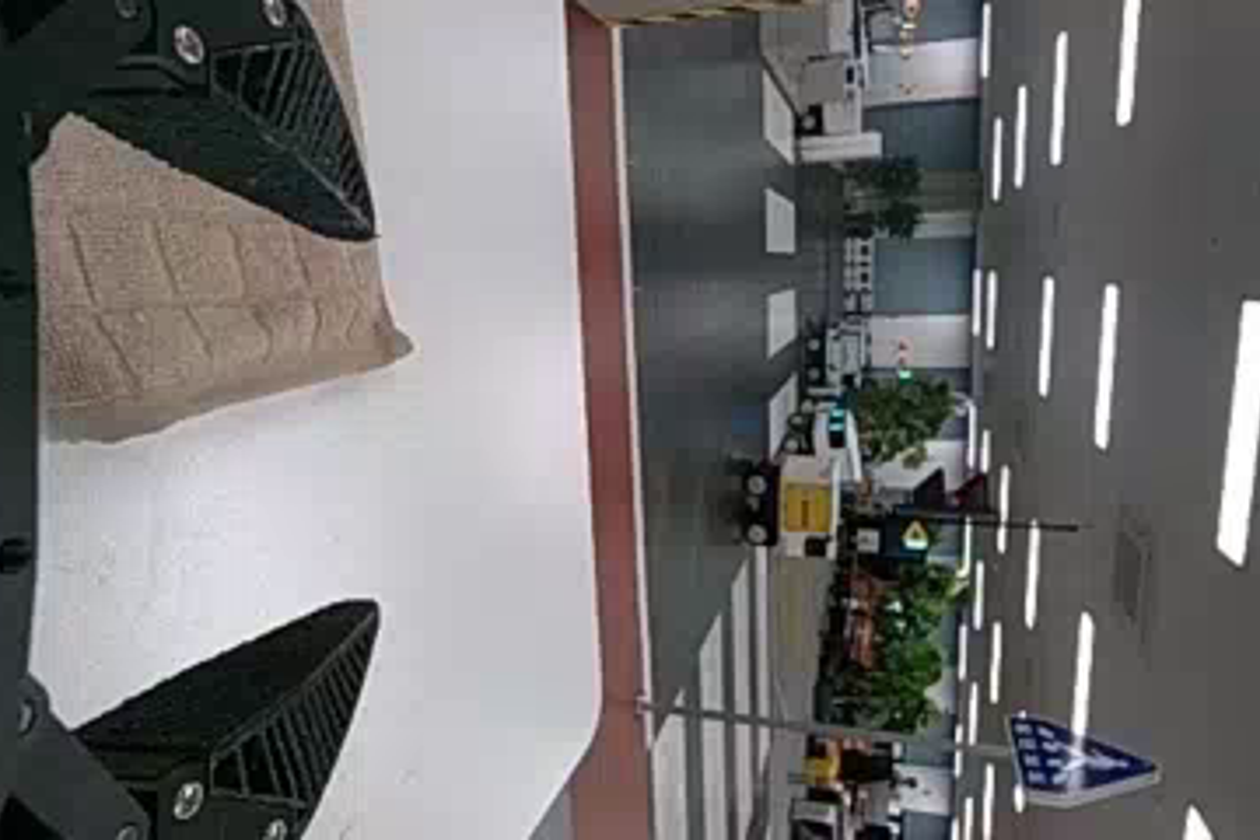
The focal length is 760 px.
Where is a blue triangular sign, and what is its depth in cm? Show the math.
Pixel: (1076, 771)
Edges: (1016, 763), (1156, 763)
Size in pixels = 1156 − 1016 = 140 px
True size ≈ 53.7 cm
Distance = focal length × true size ÷ size in pixels = 760 × 53.7 ÷ 140 = 291.5 cm
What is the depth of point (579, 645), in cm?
63.3
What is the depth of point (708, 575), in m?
4.747
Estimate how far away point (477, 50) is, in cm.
46.3
